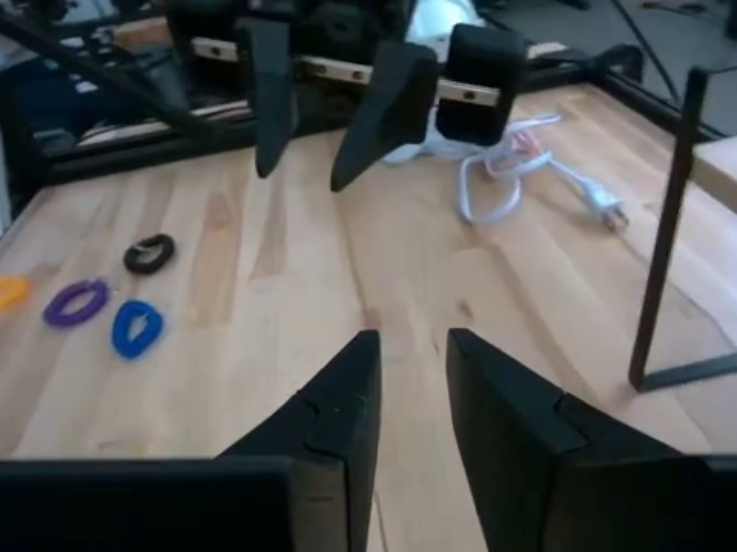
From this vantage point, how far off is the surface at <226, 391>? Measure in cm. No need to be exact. The depth is 33 cm.
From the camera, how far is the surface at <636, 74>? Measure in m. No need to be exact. That's 0.60 m.
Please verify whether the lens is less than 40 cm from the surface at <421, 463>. yes
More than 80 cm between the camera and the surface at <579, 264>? no
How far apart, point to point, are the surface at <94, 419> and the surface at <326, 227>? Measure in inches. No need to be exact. Straight line: 10 in.
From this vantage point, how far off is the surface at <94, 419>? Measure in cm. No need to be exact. Somewhere near 33 cm.
